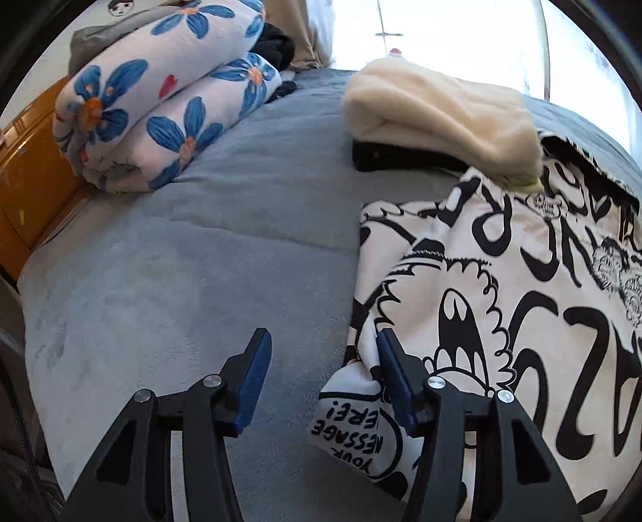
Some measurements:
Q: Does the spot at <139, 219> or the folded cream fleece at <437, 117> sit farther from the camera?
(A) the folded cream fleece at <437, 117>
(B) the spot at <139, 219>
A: (B) the spot at <139, 219>
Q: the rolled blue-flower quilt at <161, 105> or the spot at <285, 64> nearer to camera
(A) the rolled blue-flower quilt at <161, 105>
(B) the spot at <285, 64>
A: (A) the rolled blue-flower quilt at <161, 105>
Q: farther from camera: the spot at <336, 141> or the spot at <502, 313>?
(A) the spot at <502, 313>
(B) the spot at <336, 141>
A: (B) the spot at <336, 141>
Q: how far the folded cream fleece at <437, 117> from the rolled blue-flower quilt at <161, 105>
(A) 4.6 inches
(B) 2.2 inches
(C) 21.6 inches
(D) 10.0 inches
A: (C) 21.6 inches
